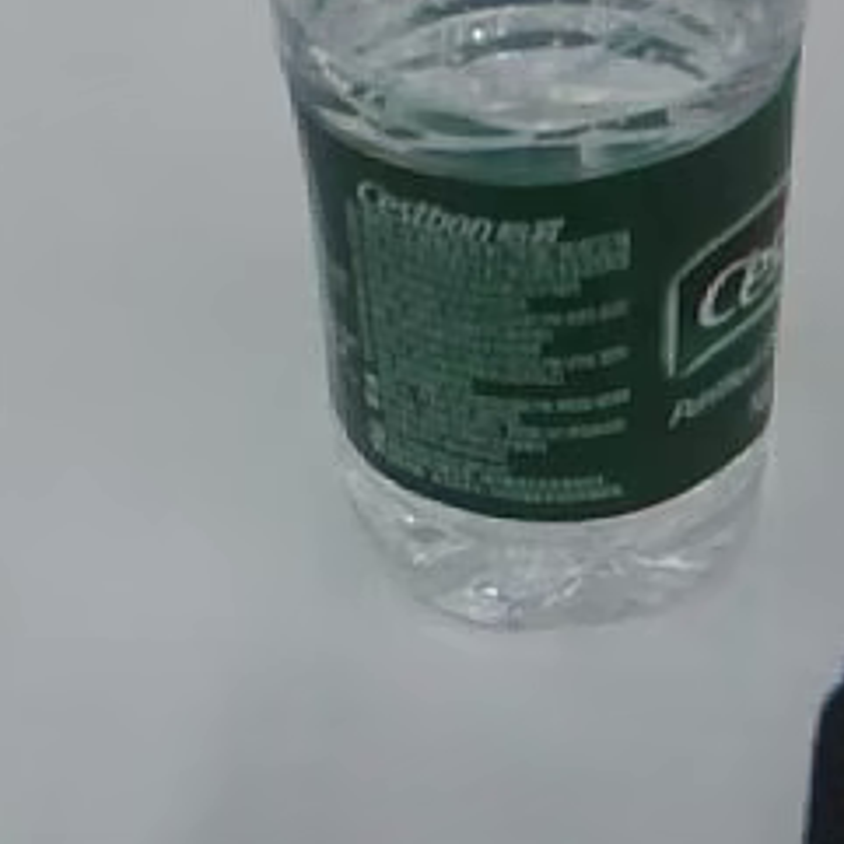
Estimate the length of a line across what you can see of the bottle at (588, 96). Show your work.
Physical size ≈ 5.4 cm
Endpoints: (292, 96), (793, 96)
Size in pixels = 793 - 292 = 501 px
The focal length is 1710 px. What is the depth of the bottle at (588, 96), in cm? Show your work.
Distance = focal length · physical size / size in pixels = 1710 · 5.4 / 501 = 18.4 cm
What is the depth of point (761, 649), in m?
0.23
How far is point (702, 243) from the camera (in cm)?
18.8
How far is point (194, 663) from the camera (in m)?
0.23
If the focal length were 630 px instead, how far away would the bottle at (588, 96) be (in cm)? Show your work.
Distance = focal length · physical size / size in pixels = 630 · 5.4 / 501 = 6.8 cm
